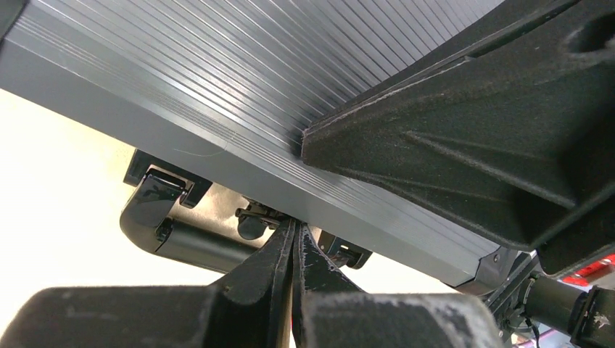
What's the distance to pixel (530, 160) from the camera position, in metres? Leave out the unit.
0.086
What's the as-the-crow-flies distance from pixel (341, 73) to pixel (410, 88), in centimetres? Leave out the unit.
4.2
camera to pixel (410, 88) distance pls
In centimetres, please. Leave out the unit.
8.6
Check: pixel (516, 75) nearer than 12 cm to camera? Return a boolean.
True
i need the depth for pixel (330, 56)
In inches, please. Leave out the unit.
4.6
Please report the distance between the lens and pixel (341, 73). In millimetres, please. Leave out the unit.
122
